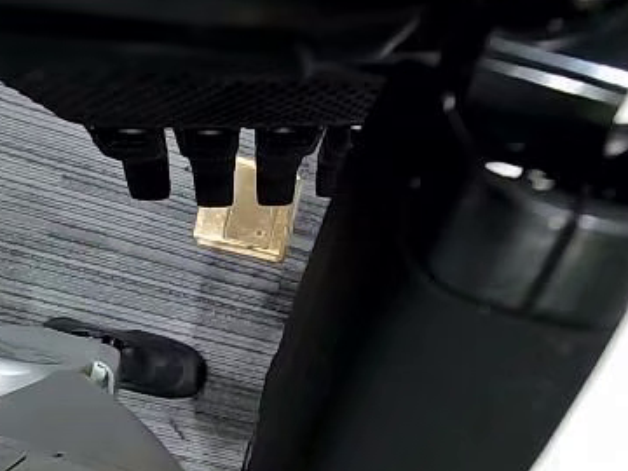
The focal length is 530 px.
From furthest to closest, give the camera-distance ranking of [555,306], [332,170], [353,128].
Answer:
[332,170] → [353,128] → [555,306]

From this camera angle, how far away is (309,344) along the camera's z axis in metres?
0.066

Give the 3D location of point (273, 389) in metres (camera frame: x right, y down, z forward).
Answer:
(-0.006, 0.023, 0.076)

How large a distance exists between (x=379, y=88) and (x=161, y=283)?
1.948 feet

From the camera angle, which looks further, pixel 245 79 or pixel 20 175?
pixel 20 175

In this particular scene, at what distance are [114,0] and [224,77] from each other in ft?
0.052

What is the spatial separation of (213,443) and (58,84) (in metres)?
0.620

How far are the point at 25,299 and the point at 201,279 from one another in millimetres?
206

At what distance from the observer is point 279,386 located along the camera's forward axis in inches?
2.89

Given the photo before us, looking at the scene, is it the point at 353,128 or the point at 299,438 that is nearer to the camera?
the point at 299,438

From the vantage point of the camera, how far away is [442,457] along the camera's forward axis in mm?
63

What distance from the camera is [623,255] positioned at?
4.9 cm

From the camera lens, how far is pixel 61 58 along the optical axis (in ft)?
0.214

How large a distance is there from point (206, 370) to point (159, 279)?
0.125 meters

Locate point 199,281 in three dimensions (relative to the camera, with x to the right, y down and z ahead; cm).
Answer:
(-14.0, 5.7, 63.7)

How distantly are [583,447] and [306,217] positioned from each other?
0.412 meters

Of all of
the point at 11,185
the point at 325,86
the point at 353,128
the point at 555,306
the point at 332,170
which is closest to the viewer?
the point at 555,306

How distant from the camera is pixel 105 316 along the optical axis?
60.2cm

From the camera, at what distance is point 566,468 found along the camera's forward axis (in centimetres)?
33.7

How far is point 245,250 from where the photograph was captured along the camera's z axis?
2.143ft

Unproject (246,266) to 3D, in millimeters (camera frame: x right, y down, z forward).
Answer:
(-84, 39, 656)

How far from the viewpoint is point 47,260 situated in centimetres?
58.9
